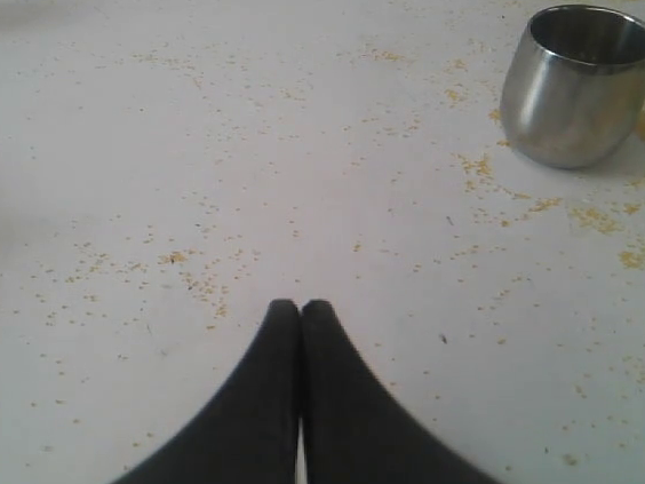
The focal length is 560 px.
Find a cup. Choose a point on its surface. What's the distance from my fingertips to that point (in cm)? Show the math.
Where the fingertips would meet: pixel (301, 341), depth ~ 12.0 cm
Cup: pixel (581, 72), depth ~ 29.2 cm
Ahead = object depth - fingertip depth = 29.2 - 12.0 = 17.2 cm
Right of the fingertips ~ 14.6 cm
Down from the fingertips ~ -9.3 cm
Distance = sqrt(ahead**2 + right**2 + down**2) = sqrt(17.2**2 + 14.6**2 + (-9.3)**2) = 24.4 cm
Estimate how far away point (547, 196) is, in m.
0.327
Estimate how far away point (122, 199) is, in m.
0.344
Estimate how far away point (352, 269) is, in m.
0.293
